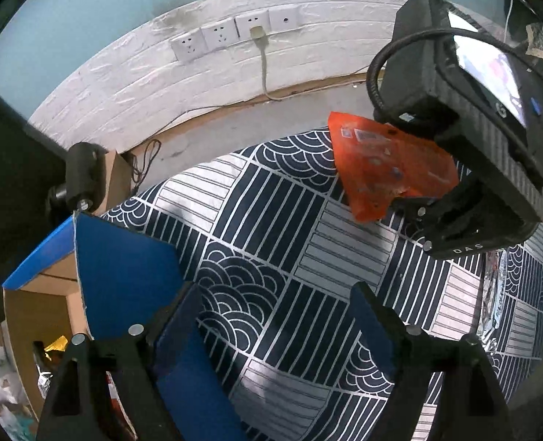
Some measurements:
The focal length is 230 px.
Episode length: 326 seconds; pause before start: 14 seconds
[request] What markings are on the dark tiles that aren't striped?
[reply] Overlapping wave-like arcs
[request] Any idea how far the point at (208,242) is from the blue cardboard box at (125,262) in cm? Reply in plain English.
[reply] 7.6 centimetres or so.
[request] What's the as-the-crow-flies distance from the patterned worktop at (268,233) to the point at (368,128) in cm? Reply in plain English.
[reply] I'd say 13.1 centimetres.
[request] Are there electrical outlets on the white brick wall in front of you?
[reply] Yes, there are outlets on the white brick wall.
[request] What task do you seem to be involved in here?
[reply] Packing or unpacking a box
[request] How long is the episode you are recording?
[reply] 326 seconds
